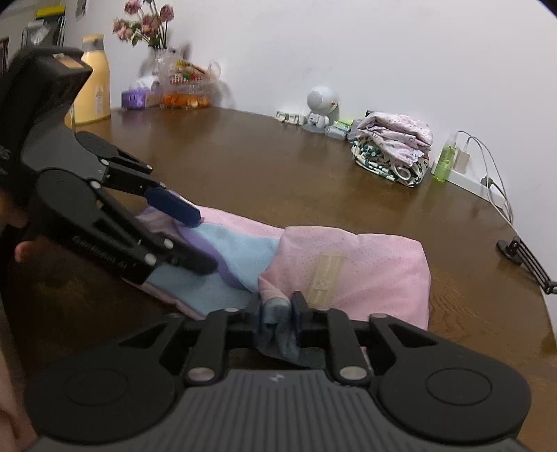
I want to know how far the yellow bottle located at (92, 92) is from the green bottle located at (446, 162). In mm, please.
Roughly 1040 millimeters.
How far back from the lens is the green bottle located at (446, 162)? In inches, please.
The camera is 19.5 inches from the green bottle located at (446, 162).
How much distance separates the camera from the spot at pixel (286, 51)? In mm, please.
About 657 millimeters from the camera.
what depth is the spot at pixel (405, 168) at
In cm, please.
It's 41.3 centimeters away.
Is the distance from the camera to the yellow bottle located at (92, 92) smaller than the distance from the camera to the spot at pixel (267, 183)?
no
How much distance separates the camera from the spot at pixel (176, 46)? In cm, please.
It's about 84.4 centimeters away.
